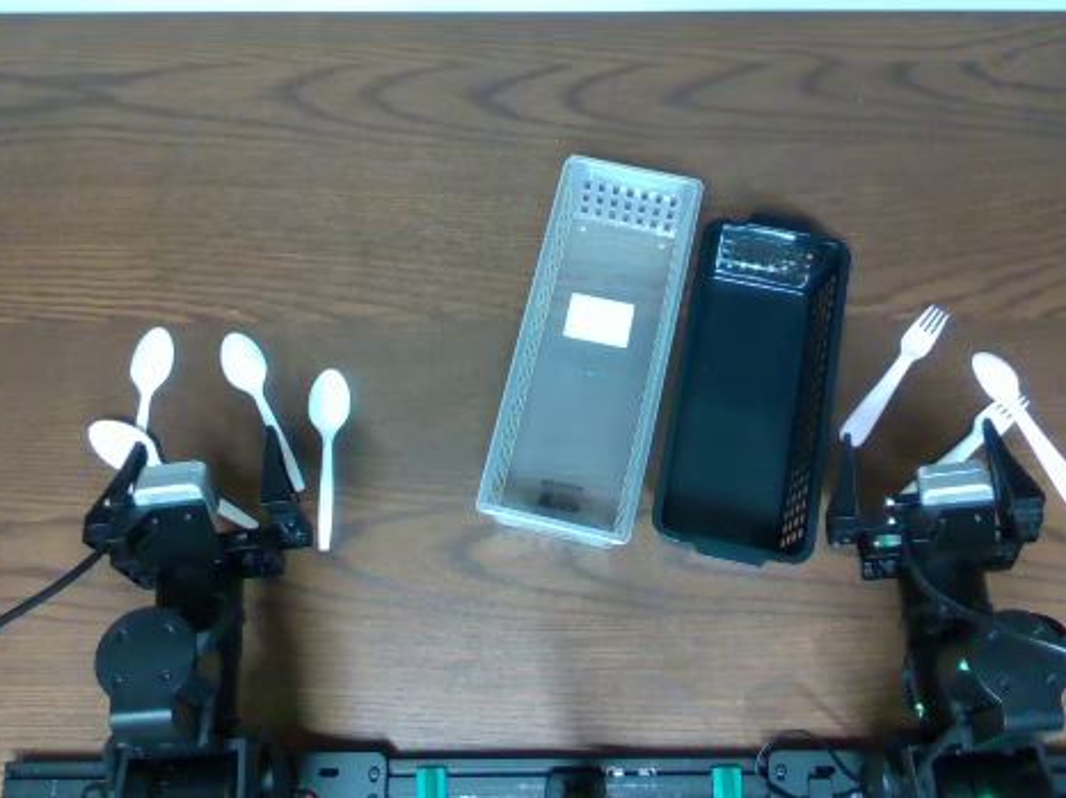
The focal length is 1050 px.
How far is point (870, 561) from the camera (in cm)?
70.9
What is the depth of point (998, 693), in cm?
58.4
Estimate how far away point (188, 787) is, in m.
0.625
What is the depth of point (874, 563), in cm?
71.4
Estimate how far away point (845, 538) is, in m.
0.730
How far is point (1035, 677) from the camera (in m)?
0.587
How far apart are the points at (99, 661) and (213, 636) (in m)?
0.092
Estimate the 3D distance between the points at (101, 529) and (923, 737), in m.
0.568
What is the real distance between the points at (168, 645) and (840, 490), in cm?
45.2
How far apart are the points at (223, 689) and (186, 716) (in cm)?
5.8
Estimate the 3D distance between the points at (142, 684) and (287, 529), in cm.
16.2
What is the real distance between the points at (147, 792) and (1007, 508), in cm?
58.5
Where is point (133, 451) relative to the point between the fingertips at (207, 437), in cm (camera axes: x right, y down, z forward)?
-4.7, 0.9, -1.7
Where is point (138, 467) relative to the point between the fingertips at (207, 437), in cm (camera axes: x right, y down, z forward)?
-4.8, 2.1, -0.6
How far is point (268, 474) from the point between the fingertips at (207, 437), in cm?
7.1
